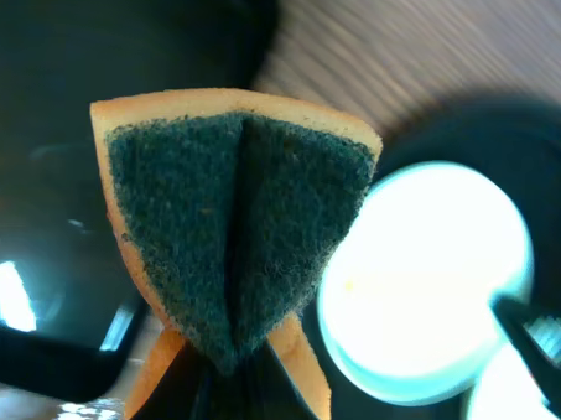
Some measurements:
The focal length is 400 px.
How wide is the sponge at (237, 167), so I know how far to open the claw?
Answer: 4.4 centimeters
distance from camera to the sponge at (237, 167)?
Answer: 7.3 centimeters
